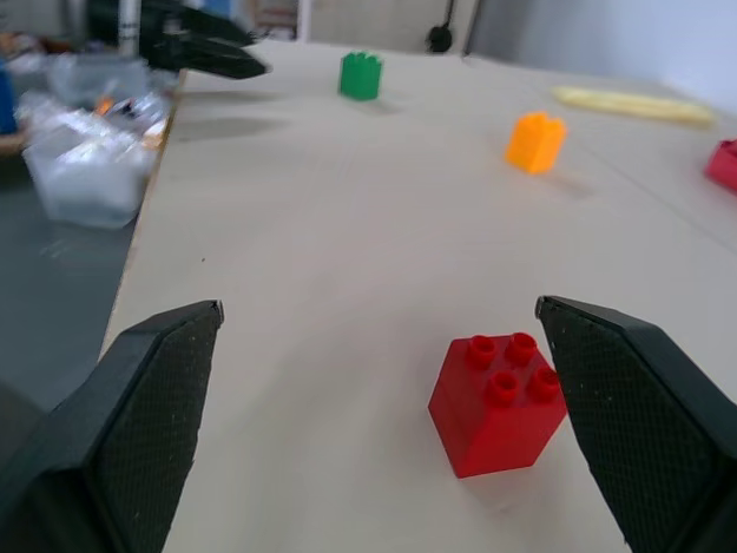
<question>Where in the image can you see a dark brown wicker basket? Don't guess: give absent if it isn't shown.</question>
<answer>absent</answer>
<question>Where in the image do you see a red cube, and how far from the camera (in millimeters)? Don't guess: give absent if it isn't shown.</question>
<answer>(498, 400), 142 mm</answer>
